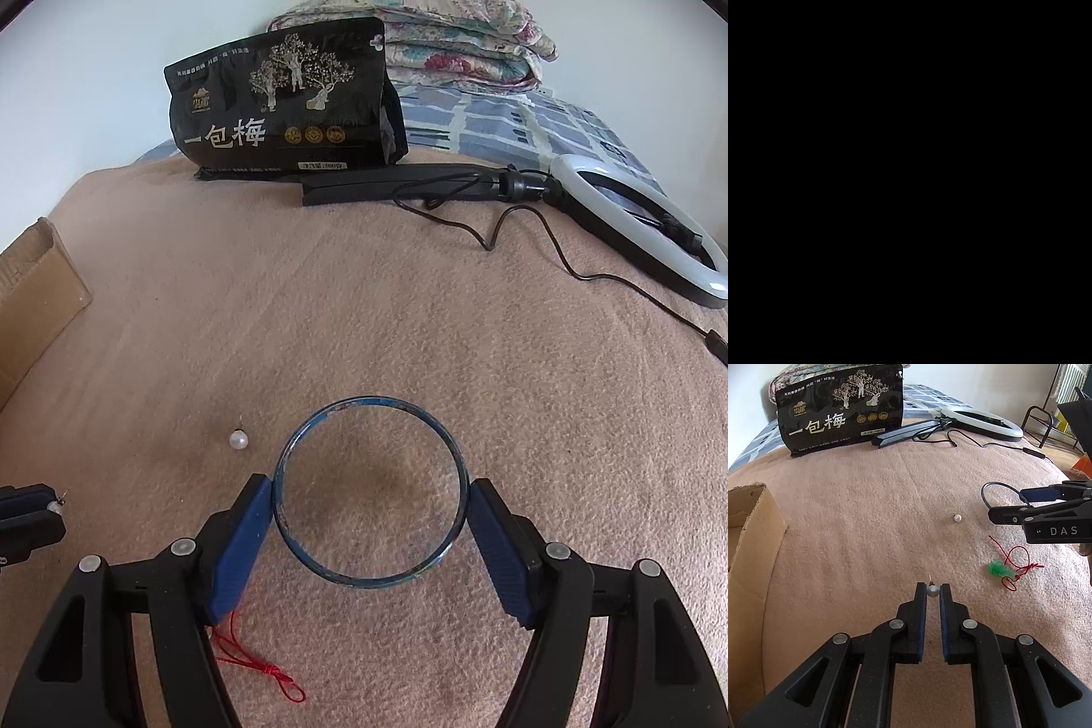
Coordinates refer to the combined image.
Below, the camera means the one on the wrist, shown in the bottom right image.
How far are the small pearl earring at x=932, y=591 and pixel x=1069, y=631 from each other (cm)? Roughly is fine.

It's about 17 centimeters.

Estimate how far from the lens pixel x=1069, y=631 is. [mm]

Around 123 millimeters.

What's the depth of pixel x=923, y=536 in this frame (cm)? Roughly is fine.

It's 19 centimeters away.

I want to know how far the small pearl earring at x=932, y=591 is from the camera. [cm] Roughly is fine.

Around 12 centimeters.

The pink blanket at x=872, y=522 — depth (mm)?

Approximately 193 millimeters.

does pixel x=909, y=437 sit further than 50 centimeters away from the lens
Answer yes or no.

No

